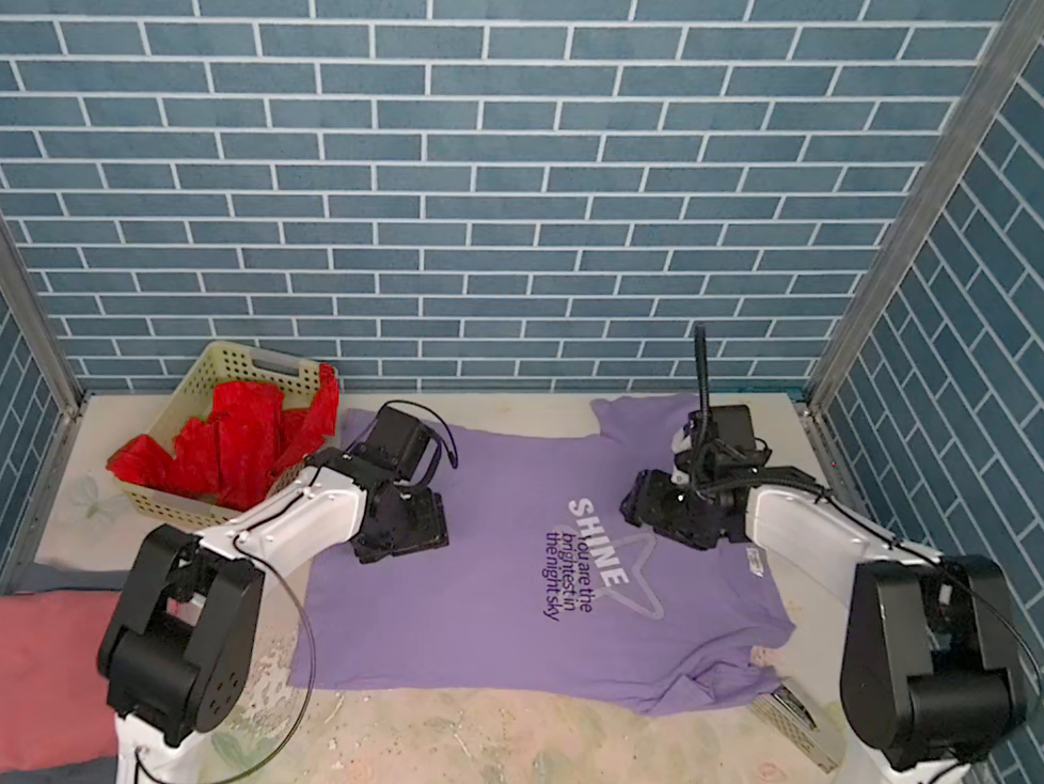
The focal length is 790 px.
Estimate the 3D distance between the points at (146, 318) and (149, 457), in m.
0.229
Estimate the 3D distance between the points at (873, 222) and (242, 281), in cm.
86.7
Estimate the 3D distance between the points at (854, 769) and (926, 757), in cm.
5.0
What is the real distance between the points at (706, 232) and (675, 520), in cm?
42.3
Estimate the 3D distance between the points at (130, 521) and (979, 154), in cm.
116.5
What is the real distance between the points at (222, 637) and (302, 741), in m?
0.401
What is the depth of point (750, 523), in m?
0.716
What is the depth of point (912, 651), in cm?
51.8
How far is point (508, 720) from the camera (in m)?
0.908
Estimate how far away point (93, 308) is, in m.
1.153
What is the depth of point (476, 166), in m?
0.983
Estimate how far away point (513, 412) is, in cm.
123.0
